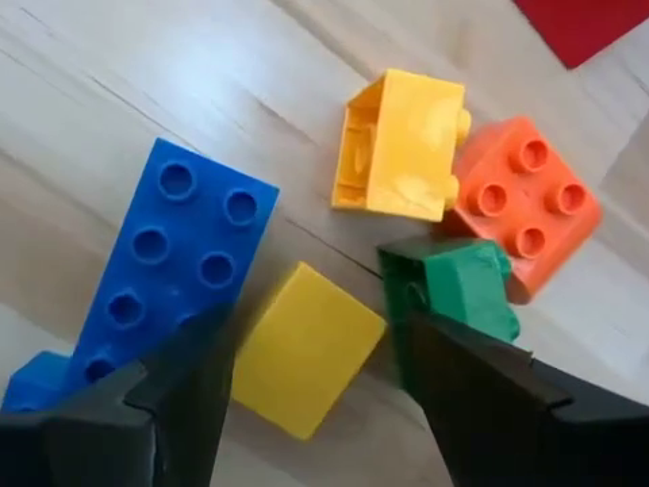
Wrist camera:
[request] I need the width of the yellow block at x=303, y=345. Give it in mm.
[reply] Approximately 30 mm.
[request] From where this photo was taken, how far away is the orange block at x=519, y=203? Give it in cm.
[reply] 11.7 cm, roughly.
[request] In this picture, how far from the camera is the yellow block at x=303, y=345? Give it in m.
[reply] I'd estimate 0.112 m.
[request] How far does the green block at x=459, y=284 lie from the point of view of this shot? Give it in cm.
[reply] Estimated at 10.6 cm.
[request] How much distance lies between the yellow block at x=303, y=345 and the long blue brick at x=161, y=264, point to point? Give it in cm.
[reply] Close to 4.1 cm.
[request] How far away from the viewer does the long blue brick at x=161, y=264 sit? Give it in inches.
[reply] 4.1 in.
